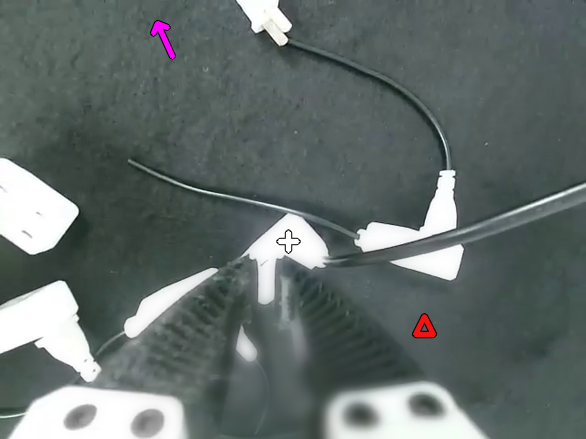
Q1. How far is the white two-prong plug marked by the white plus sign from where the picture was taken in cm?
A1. 22.8 centimetres

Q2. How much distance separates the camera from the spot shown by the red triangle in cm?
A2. 25.9 centimetres

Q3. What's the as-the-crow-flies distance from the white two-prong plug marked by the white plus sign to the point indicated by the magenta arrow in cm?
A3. 13.4 centimetres

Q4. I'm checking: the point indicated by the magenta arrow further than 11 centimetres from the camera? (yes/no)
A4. Yes

